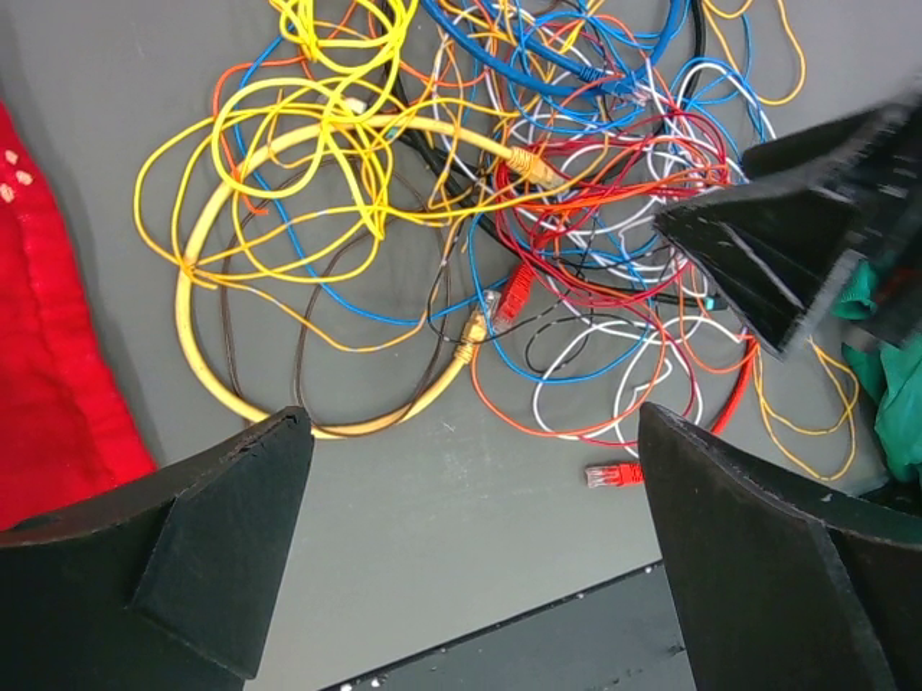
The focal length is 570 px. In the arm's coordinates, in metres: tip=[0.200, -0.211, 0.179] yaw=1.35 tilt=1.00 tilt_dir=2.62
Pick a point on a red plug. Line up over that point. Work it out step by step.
Red plug: pixel (516, 291)
Going straight down, the gripper lands at: (349, 399)
Error right in the picture ~ 0.093 m
Error up in the picture ~ 0.062 m
Picture right, in the arm's axes = (cos(yaw), sin(yaw)) = (cos(1.35), sin(1.35)) = (0.219, 0.976)
Picture up, in the arm's axes = (-sin(yaw), cos(yaw)) = (-0.976, 0.219)
Move = error right * picture right + error up * picture up = 0.093 * (0.219, 0.976) + 0.062 * (-0.976, 0.219) = (-0.040, 0.104) m
New position = tip + move = (0.200, -0.211) + (-0.040, 0.104) = (0.160, -0.107) m
Length of the move = sqrt((-0.040)**2 + 0.104**2) = 0.111 m
Already lined up (within 0.02 m)? 0.111 >= 0.02, so no
